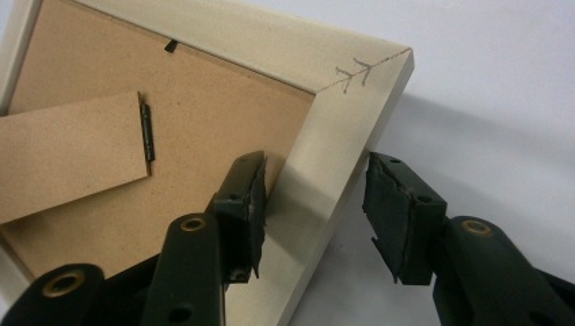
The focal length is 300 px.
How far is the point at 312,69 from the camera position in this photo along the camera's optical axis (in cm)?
11.0

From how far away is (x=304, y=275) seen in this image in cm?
9.4

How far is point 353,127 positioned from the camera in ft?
0.288

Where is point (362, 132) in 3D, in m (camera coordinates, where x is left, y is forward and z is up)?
(-0.022, 0.087, 0.009)

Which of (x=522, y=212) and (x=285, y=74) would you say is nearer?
(x=285, y=74)

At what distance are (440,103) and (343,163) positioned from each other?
10.9 centimetres

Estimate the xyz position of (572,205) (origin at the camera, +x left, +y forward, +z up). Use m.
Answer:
(-0.128, 0.132, -0.019)

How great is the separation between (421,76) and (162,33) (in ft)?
0.475

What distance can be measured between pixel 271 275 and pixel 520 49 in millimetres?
181

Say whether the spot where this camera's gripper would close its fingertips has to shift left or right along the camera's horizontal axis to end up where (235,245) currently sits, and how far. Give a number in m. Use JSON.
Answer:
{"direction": "left", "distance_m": 0.022}

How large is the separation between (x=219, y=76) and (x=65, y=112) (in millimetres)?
82

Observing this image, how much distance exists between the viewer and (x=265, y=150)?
0.367 ft

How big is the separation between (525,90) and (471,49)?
0.123 feet

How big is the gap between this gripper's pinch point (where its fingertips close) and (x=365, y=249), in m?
0.060

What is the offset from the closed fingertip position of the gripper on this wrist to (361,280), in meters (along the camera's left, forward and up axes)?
(-0.028, 0.031, -0.051)

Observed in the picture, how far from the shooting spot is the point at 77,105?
0.475ft

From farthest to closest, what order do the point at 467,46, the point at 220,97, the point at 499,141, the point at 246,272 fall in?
the point at 467,46 > the point at 499,141 > the point at 220,97 > the point at 246,272

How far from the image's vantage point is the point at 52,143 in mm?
144

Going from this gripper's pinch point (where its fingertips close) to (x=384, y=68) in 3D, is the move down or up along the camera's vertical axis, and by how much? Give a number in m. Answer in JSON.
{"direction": "up", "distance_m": 0.039}

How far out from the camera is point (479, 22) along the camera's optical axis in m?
0.177

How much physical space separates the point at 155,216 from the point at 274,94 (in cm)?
9.2

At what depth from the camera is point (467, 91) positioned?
16.4 centimetres

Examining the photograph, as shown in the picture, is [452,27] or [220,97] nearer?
[220,97]

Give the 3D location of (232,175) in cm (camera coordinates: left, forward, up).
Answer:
(1.5, 8.4, -0.4)

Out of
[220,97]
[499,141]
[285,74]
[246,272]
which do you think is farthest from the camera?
[499,141]

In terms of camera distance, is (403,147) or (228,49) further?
(403,147)

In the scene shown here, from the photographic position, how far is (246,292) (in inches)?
3.98
